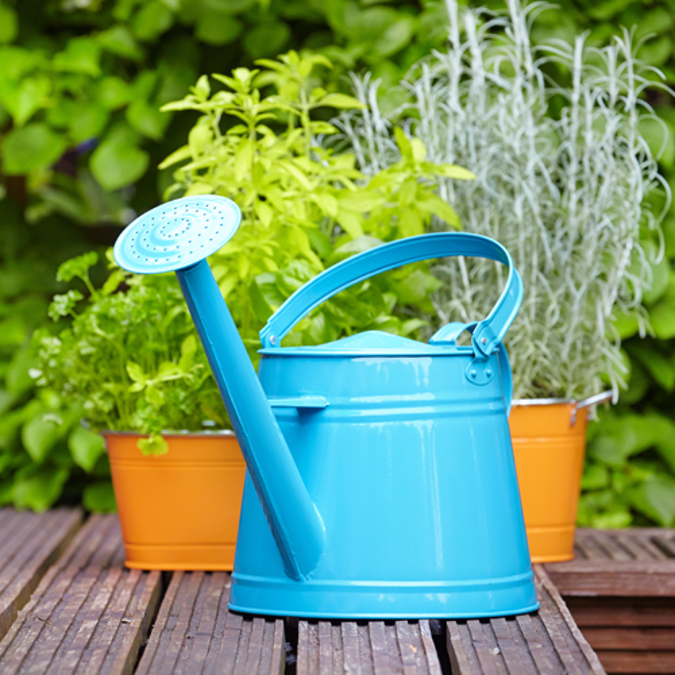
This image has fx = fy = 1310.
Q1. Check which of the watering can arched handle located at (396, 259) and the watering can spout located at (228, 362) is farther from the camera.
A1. The watering can arched handle

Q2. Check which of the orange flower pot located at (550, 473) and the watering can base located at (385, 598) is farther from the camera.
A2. The orange flower pot

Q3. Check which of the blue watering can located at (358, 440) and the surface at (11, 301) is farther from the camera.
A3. The surface at (11, 301)

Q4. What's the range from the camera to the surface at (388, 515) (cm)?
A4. 85.9 cm

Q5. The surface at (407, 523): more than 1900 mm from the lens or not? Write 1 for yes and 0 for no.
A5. 0

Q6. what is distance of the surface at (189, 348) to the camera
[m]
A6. 1.009 m

